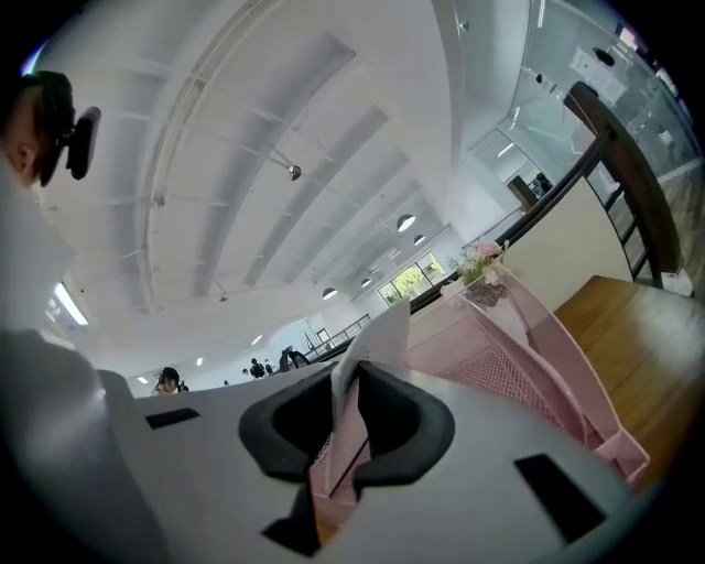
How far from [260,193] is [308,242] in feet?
6.516

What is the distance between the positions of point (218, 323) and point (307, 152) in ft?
15.612

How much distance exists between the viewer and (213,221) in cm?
225.1

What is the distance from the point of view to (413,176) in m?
3.965

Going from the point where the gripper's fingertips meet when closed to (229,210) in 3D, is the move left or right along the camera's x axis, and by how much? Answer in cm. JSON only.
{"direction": "left", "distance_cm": 201.3}

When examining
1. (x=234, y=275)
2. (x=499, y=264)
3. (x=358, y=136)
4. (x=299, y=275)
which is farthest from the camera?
(x=299, y=275)

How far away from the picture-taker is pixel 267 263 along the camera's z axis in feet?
13.286

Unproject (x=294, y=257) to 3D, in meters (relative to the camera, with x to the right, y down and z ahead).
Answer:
(-1.563, -0.625, 4.473)

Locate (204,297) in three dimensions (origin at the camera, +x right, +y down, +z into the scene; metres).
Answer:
(-3.696, 0.463, 3.388)

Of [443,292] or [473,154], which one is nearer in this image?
[443,292]

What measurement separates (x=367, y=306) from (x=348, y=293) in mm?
883

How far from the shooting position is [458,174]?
2425 millimetres

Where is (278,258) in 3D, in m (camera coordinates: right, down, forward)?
(-1.909, -0.561, 4.147)

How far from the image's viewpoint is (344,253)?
18.153 ft

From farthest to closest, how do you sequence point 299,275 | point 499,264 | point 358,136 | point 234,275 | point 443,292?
1. point 299,275
2. point 234,275
3. point 358,136
4. point 443,292
5. point 499,264

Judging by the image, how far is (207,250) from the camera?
8.514ft

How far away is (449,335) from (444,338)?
0.013 m

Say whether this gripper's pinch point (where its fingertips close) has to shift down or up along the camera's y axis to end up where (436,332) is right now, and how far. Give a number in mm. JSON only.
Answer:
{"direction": "down", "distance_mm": 62}

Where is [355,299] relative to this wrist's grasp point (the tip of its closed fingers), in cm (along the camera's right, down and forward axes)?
(17.8, 70.0, 627.7)

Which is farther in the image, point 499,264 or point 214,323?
point 214,323

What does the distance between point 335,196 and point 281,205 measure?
1200 mm

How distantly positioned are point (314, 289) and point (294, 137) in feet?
15.581

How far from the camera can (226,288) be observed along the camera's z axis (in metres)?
3.730

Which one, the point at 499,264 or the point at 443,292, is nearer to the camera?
the point at 499,264

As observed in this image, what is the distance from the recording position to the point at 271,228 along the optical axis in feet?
10.822

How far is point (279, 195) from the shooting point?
8.929 feet

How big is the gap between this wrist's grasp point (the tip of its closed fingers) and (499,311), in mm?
437
